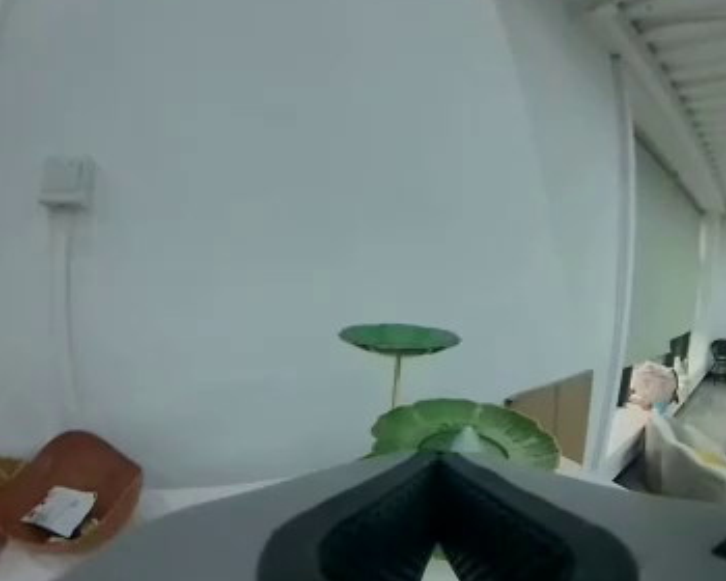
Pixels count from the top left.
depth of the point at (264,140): 0.577 metres
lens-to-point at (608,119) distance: 1.114 metres
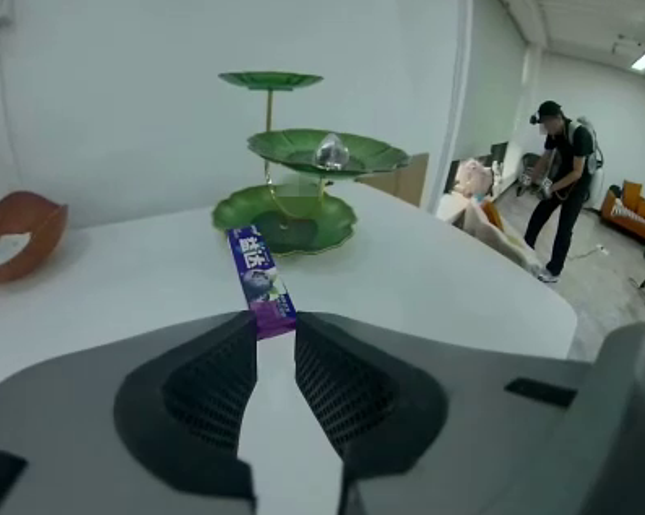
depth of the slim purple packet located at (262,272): 0.128 metres
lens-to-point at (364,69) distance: 0.717 metres
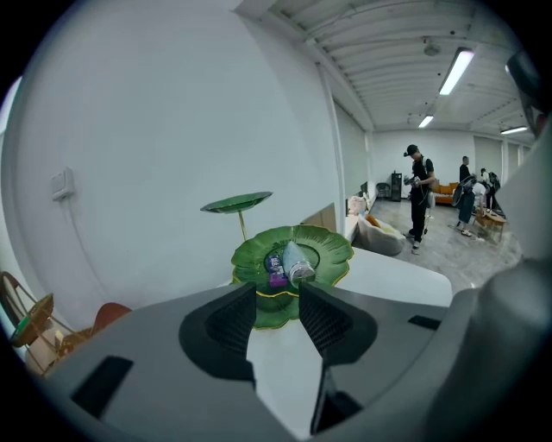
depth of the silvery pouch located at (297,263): 0.158 metres
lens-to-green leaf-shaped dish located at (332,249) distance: 0.220 metres
